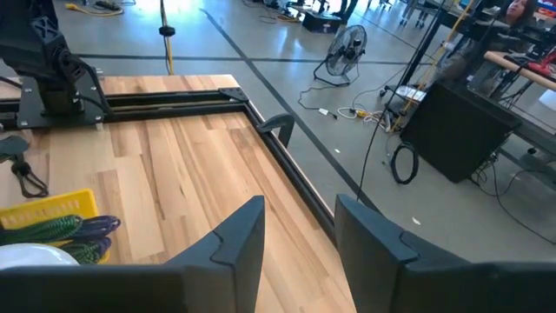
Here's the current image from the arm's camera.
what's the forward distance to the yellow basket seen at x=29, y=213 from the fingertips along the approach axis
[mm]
201 millimetres
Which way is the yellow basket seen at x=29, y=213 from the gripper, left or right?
left
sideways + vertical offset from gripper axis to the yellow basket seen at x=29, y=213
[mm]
314 millimetres left; 129 millimetres down
